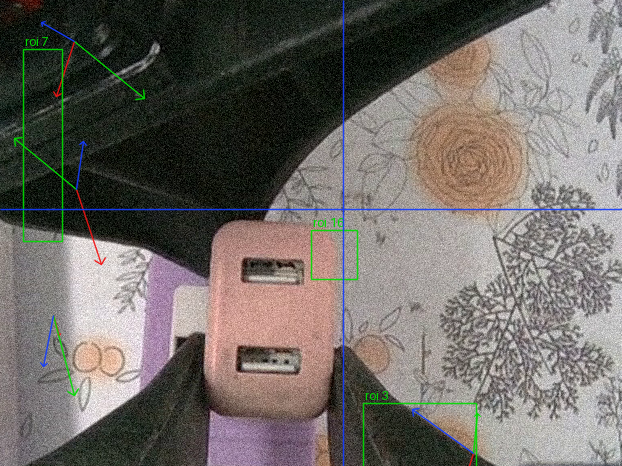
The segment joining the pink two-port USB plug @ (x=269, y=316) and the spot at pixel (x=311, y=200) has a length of 3.9 inches.
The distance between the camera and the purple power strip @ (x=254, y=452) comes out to 6.5 inches.
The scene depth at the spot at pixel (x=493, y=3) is 3.3 inches.
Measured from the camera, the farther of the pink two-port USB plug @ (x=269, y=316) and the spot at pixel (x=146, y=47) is the pink two-port USB plug @ (x=269, y=316).
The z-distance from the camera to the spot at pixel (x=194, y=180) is 5.2 inches.
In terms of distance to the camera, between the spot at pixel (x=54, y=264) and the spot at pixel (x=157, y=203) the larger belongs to the spot at pixel (x=54, y=264).
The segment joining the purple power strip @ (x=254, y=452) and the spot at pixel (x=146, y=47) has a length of 4.5 inches.
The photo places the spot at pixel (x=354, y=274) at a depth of 8.4 inches.
